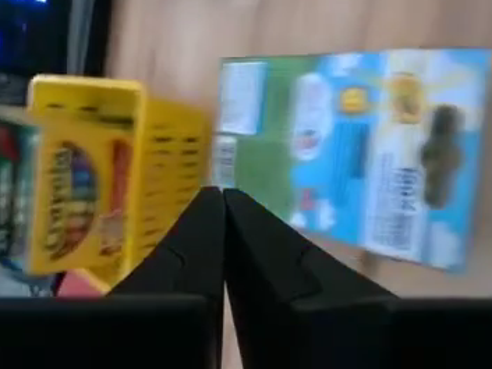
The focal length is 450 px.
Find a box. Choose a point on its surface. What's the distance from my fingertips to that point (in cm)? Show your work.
Where the fingertips would meet: pixel (223, 212), depth ≈ 11.0 cm
Box: pixel (347, 144), depth ≈ 16.7 cm
Ahead = object depth - fingertip depth = 16.7 - 11.0 = 5.7 cm
Right of the fingertips ≈ 5.1 cm
Down from the fingertips ≈ -1.5 cm
Distance = √(ahead² + right² + down²) = √(5.7² + 5.1² + (-1.5)²) = 7.8 cm
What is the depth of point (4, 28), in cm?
228.3
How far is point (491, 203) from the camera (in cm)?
15.5
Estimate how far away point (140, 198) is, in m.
0.229
